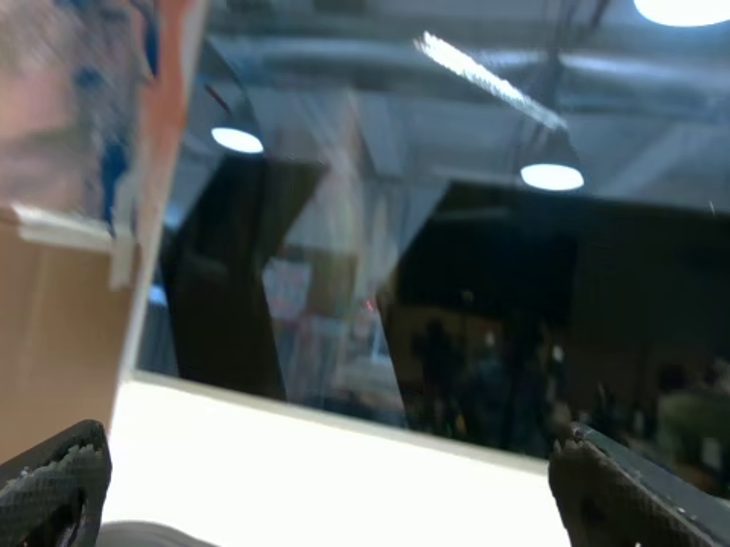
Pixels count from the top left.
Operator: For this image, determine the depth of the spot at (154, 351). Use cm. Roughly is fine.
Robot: 86 centimetres
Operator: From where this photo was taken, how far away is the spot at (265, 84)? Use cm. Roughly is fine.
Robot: 88 centimetres
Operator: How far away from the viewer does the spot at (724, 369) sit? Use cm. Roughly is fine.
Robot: 76 centimetres
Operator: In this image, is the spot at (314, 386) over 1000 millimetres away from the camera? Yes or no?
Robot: no
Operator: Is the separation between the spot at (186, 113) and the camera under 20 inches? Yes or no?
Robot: no
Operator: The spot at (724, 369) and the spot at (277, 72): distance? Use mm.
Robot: 858 millimetres
